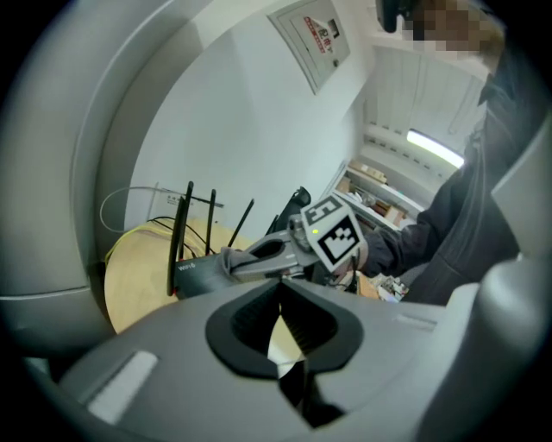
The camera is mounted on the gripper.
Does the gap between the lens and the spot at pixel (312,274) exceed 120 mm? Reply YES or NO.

YES

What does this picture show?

It shows a wide-angle gripper view of a person in dark clothes and a second, marker-covered gripper beside a black router on a table in a room.

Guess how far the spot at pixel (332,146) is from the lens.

I'd estimate 1191 mm.

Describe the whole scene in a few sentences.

A fisheye view looks past a gripper's dark jaws towards a pale yellow table, where a black router with upright antennas stands near a white wall. Another gripper with black and white square markers is next to the router, and a person in dark clothing is on the right. Behind them are shelves holding various items and a bright ceiling light.

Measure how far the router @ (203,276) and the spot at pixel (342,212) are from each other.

The distance is about 300 mm.

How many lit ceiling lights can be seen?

There is one lit ceiling light.

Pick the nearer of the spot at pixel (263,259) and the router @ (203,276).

It looks like the spot at pixel (263,259) is nearer.

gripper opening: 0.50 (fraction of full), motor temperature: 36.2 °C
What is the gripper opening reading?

0.50 of full opening

